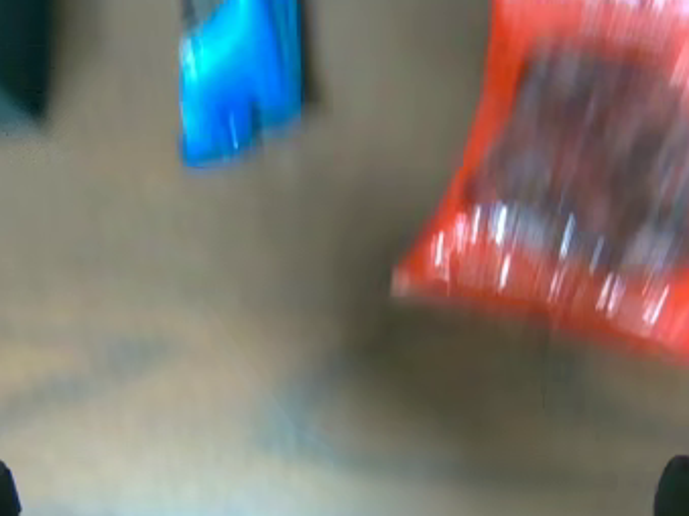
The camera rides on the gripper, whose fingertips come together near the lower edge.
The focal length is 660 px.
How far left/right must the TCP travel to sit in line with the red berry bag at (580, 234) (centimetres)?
It comes to 8.0 cm to the right.

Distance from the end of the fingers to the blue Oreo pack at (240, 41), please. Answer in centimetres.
17.1 cm, roughly.

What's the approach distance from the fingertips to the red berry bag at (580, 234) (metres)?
About 0.125 m along the axis.

